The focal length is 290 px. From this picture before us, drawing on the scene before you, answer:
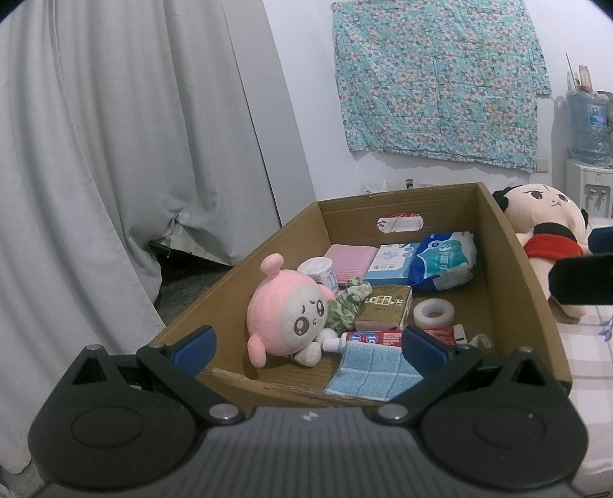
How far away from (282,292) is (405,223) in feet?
0.965

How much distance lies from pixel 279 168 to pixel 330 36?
945mm

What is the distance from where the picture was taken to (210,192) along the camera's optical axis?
1.315 meters

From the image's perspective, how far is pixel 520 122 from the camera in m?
1.102

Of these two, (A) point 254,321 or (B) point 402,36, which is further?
(B) point 402,36

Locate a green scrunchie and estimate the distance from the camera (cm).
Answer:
[347,303], 37.3 cm

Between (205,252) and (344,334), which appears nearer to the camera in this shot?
(344,334)

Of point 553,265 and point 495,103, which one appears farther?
point 495,103

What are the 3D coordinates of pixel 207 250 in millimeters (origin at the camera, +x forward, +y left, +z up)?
(1515, 563, 37)

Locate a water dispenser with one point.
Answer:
(586, 161)

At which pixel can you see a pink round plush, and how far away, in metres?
[287, 310], 0.318 metres

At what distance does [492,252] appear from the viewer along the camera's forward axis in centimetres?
31.0

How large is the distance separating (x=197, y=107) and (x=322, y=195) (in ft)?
2.558

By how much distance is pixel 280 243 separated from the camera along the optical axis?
0.417 metres

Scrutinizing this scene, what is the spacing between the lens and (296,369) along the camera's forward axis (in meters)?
0.341

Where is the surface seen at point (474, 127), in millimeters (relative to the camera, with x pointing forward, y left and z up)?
(1271, -912, 718)

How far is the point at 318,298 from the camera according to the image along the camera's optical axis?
0.344 metres

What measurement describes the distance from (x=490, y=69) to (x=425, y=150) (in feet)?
2.144

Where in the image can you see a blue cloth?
(374, 372)

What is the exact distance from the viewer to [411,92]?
1.352m

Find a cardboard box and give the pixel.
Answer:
[521, 276]

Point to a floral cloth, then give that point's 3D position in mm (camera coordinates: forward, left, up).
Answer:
(441, 77), at (1224, -729, 997)

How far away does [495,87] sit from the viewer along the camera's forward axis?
42.75 inches
